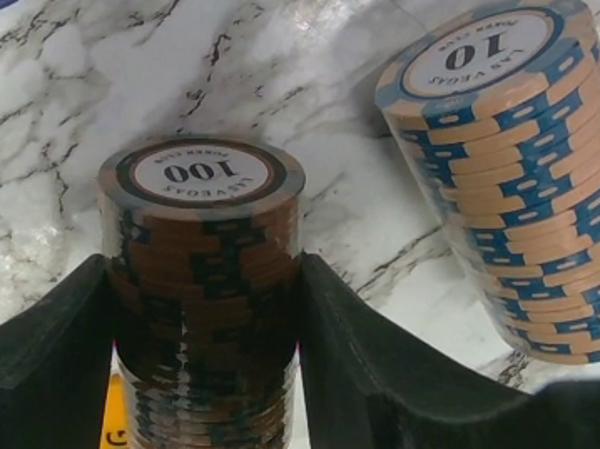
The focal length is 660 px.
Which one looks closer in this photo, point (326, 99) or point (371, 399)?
point (371, 399)

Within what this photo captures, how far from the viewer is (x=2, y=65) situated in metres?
0.128

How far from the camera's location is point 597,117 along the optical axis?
0.116 meters

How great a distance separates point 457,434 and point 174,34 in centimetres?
10.6

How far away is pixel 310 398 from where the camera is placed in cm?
13.4

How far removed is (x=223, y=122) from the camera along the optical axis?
0.143 meters

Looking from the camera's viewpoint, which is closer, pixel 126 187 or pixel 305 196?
pixel 126 187

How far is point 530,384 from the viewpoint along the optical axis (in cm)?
20.2

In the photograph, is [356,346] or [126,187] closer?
[356,346]

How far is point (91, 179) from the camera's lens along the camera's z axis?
0.144 meters

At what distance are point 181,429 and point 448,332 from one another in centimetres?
8.3

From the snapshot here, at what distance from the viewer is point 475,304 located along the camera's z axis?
18.2 centimetres

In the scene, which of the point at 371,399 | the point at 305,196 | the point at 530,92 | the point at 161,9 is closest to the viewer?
the point at 371,399

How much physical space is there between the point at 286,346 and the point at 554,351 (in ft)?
0.186

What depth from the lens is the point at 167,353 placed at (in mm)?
127

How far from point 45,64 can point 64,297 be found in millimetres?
50

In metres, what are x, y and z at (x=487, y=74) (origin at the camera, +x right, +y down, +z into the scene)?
(0.032, -0.026, 0.115)

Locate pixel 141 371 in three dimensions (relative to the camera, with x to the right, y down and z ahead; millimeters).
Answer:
(-32, 30, 132)

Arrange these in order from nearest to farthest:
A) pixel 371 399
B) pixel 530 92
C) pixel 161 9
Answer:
1. pixel 371 399
2. pixel 530 92
3. pixel 161 9

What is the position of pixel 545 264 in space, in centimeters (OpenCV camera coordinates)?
(4.6, 0.7, 12.9)

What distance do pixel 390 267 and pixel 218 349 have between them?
6.0 cm

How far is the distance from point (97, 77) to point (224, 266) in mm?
50

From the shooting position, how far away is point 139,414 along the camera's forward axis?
0.140m
